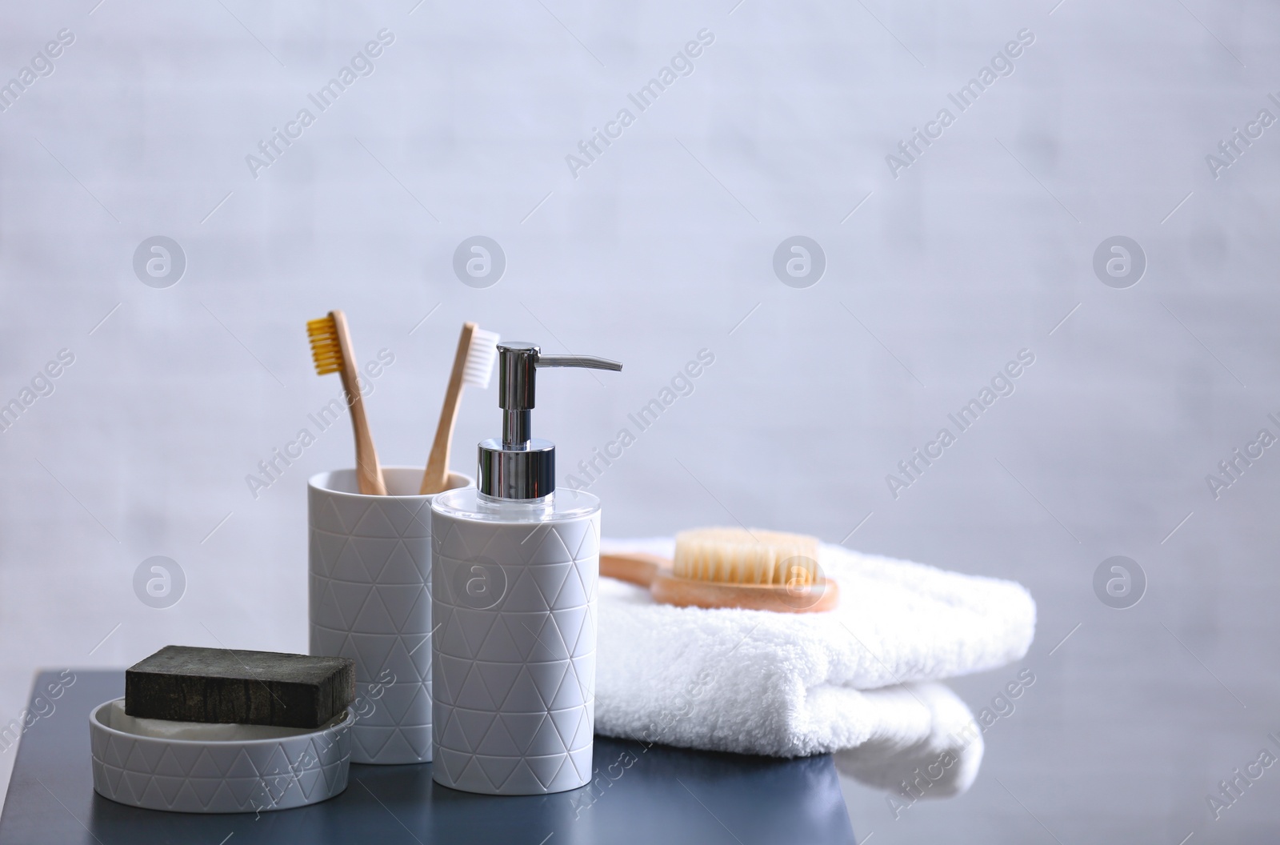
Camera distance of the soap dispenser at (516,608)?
Approximately 739 mm
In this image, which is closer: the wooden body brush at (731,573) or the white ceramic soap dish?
The white ceramic soap dish
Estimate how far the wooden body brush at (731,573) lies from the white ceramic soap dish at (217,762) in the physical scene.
Approximately 274 mm
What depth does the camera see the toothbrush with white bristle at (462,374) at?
Approximately 796 mm
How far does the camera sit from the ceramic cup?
Approximately 780 mm
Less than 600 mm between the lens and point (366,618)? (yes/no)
No
